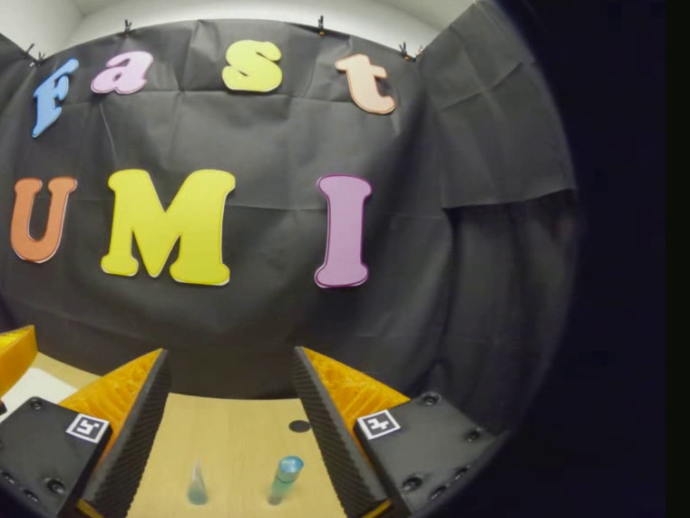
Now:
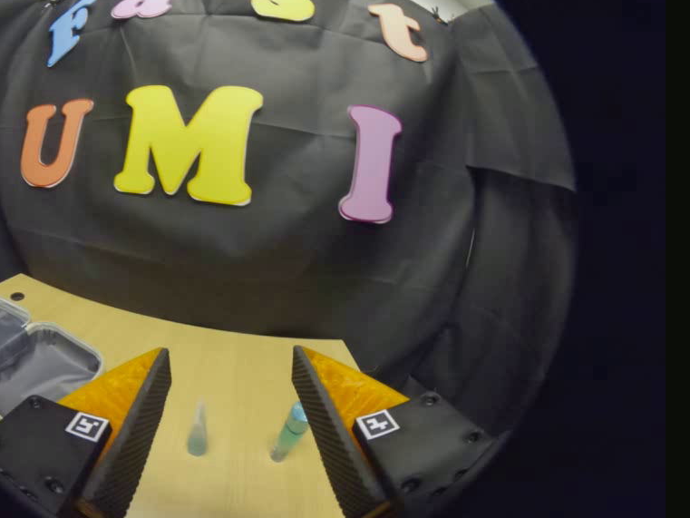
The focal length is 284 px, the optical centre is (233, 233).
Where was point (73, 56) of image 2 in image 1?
[56, 130]
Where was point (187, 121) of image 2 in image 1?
[165, 206]
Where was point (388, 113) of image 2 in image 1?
[357, 178]
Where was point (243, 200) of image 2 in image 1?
[222, 280]
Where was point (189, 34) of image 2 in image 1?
[163, 113]
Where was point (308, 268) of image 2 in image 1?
[290, 336]
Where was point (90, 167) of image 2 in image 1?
[77, 246]
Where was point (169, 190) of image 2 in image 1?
[152, 272]
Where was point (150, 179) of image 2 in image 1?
[135, 262]
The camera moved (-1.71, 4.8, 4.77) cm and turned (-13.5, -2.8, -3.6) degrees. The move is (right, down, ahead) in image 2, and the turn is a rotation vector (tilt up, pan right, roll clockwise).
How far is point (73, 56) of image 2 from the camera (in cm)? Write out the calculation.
In image 1: (56, 130)
Lens distortion: too large to triangulate
Depth ≈ 66.8 cm
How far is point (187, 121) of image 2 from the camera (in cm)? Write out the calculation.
In image 1: (165, 206)
Lens distortion: too large to triangulate
Depth ≈ 65.0 cm
